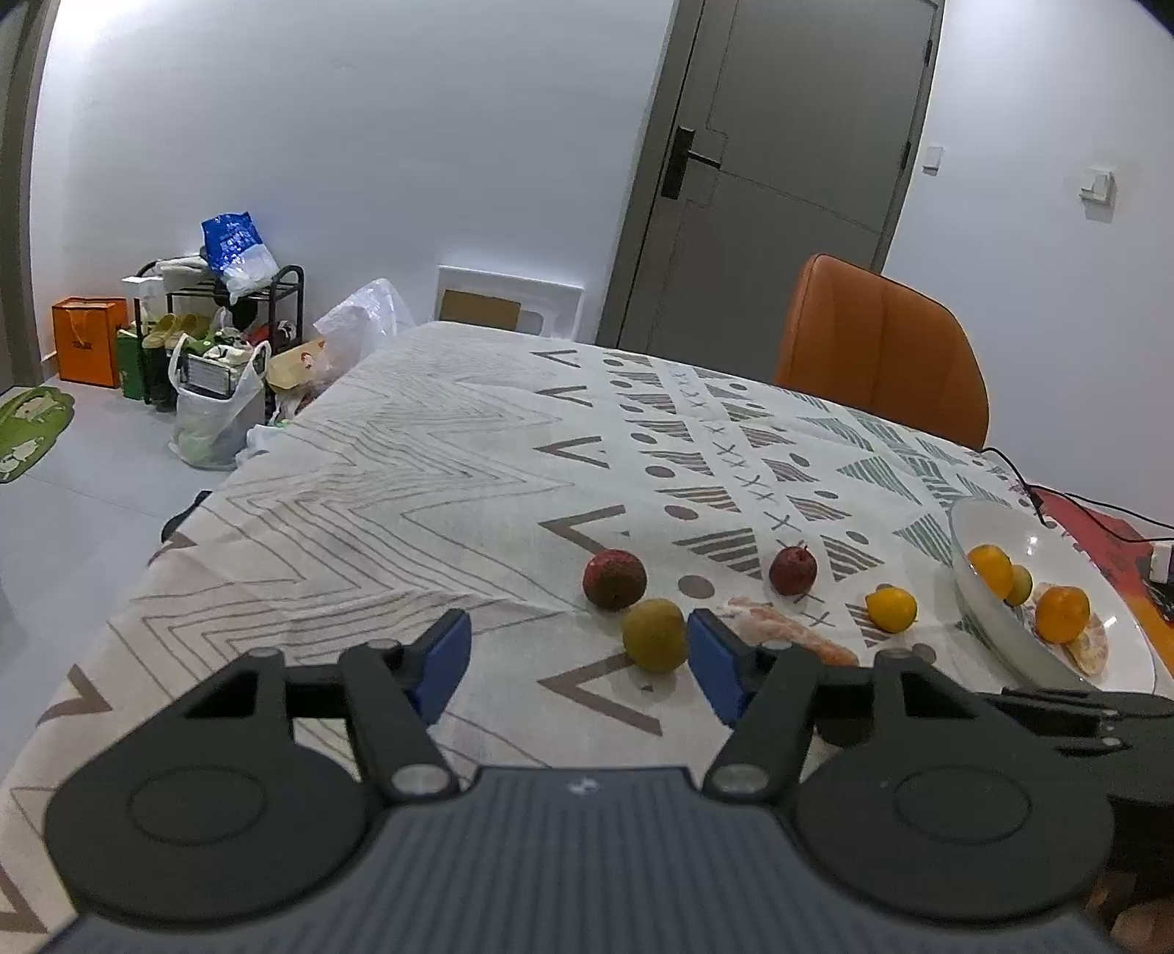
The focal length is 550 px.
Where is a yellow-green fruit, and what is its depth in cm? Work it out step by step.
Location: (654, 624)
Endpoints: (650, 598), (658, 674)
Size in pixels = √((658 - 650)² + (674 - 598)²) = 76 px
Physical size ≈ 3.0 cm
Distance from the camera = focal length · physical size / size in pixels = 550 · 3.0 / 76 = 21.7 cm
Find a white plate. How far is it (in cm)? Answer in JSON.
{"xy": [1049, 555], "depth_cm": 31.7}
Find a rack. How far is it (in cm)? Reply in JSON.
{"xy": [283, 286], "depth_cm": 151.4}
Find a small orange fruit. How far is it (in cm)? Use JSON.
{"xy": [992, 564], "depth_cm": 26.6}
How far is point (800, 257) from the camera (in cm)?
159.9
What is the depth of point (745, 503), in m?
0.317
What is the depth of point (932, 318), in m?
0.803
